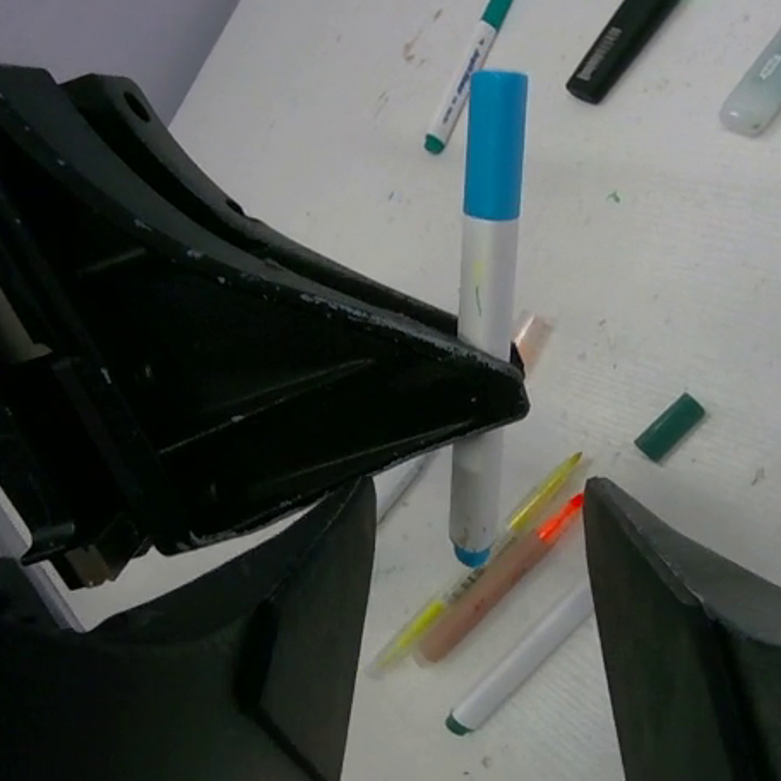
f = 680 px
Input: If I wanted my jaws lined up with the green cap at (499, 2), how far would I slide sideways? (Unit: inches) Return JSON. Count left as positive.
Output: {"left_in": -0.4}
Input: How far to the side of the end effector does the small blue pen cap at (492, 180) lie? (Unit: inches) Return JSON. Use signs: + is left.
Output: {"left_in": -0.1}
